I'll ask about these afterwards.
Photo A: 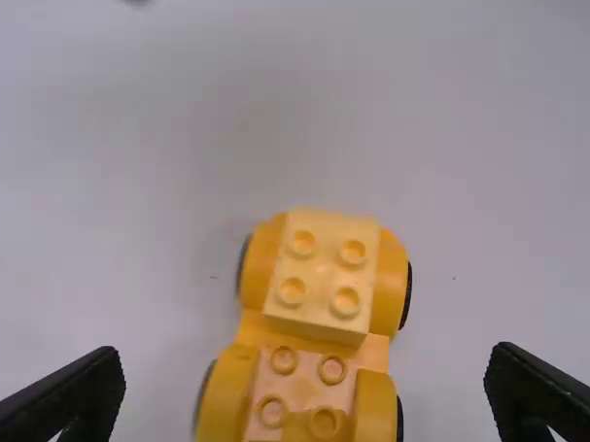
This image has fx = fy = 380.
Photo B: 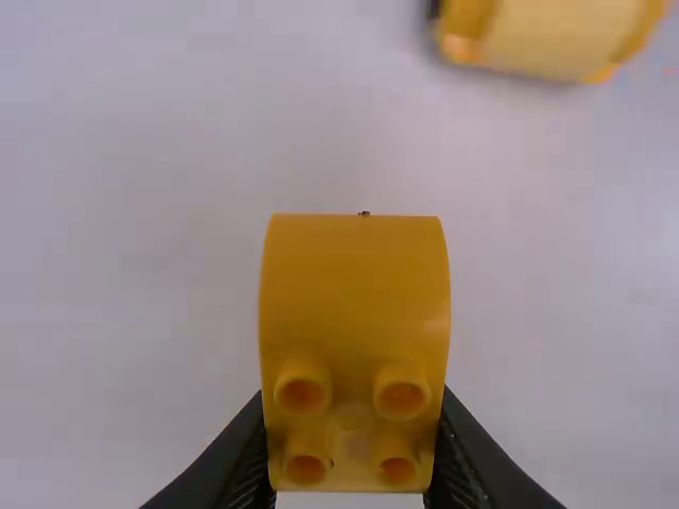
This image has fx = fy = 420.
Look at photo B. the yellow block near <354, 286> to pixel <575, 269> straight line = 4.7 inches
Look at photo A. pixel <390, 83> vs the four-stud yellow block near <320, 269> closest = the four-stud yellow block near <320, 269>
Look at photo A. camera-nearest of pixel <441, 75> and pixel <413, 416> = pixel <413, 416>
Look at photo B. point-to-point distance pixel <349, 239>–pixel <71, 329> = 5.9 inches
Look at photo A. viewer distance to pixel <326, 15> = 10.1 inches
